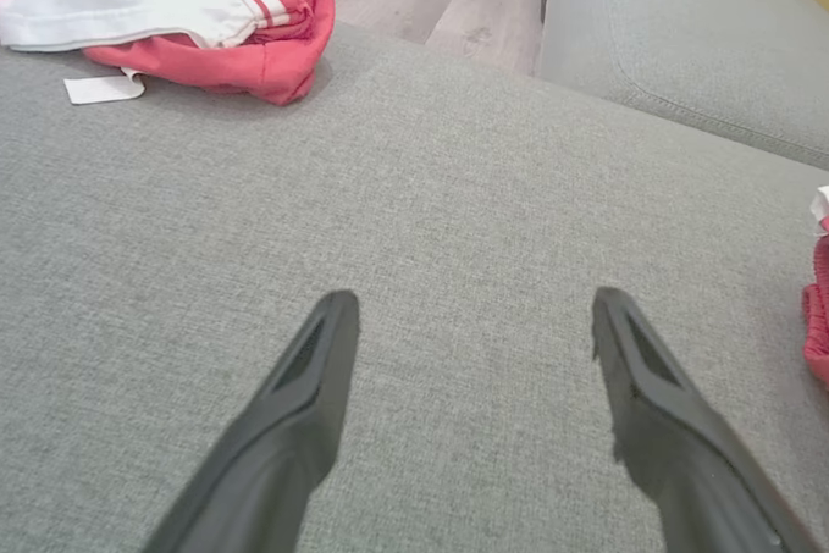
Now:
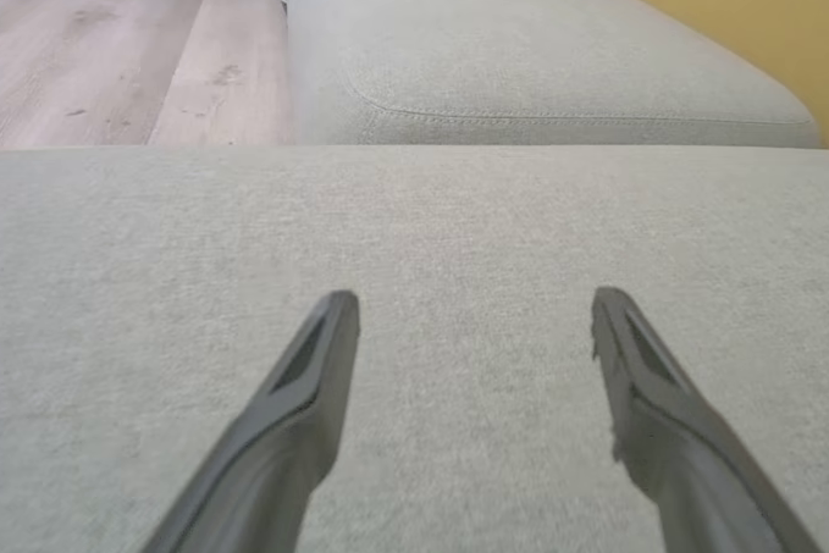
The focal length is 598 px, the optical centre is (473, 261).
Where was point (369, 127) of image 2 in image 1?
[626, 102]
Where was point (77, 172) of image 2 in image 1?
[458, 63]
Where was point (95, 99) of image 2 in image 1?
[373, 24]
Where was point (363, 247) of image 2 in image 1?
[648, 165]
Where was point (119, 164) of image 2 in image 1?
[482, 66]
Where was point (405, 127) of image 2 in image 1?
[657, 110]
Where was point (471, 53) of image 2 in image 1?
[728, 67]
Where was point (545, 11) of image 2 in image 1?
[801, 51]
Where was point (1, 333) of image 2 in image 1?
[442, 135]
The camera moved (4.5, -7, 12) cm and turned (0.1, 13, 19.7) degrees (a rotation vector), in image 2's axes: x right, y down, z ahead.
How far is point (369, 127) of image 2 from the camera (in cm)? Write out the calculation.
Same point in image 1: (626, 102)
Lens distortion: small
With the camera's turn undone = (626, 102) rotated by (-0.1, -13, -19.7) degrees = (429, 88)
Parallax in x = 429 - 369 = 60 px
Pixels from centre = 429 - 473 = -44 px
Depth = (focal length * move right - pixels from centre * move ahead) / parallax = (598 * 4.5 - (-44) * 12) / 60 = (2691 - (-528)) / 60 = 3219 / 60 = 53.6 cm
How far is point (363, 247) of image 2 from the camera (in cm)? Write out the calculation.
Same point in image 1: (648, 165)
Lens distortion: small
With the camera's turn undone = (648, 165) rotated by (-0.1, -13, -19.7) degrees = (470, 140)
Parallax in x = 470 - 363 = 107 px
Pixels from centre = 470 - 473 = -3 px
Depth = (focal length * move right - pixels from centre * move ahead) / parallax = (598 * 4.5 - (-3) * 12) / 107 = (2691 - (-36)) / 107 = 2727 / 107 = 25.5 cm
